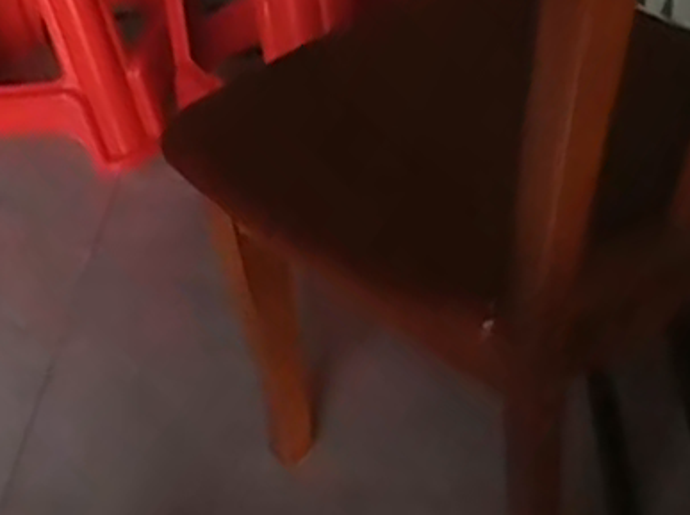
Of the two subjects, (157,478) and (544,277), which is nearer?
(544,277)

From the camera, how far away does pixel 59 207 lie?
5.072ft

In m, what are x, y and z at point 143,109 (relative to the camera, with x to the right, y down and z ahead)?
(-0.293, -0.216, 1.505)

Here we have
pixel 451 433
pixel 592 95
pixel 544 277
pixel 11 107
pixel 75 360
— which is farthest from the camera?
pixel 11 107

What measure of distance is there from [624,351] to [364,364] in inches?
10.98

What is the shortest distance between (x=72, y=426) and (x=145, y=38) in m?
0.744

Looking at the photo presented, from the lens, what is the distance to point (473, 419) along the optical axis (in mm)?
1091

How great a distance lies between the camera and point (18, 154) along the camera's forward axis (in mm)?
1510

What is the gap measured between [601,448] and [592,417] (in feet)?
0.123

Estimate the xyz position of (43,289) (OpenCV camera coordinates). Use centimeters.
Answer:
(-45.9, 4.7, 160.6)

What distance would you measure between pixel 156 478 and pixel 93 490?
2.59 inches

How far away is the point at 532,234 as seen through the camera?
0.581 metres

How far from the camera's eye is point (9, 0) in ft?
5.516

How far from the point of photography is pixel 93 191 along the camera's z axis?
5.030 ft

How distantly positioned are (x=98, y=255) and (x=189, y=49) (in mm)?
307

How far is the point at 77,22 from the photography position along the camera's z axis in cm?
139.0

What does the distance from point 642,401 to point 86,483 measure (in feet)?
1.959

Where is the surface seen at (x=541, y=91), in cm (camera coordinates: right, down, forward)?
(10.1, -8.5, 52.0)

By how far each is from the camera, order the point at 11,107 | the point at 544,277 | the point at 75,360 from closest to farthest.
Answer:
the point at 544,277 → the point at 75,360 → the point at 11,107

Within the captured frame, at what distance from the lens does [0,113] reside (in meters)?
1.479

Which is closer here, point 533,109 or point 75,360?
point 533,109

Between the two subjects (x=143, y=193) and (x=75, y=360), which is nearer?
(x=75, y=360)

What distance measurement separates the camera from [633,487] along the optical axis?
42.55 inches
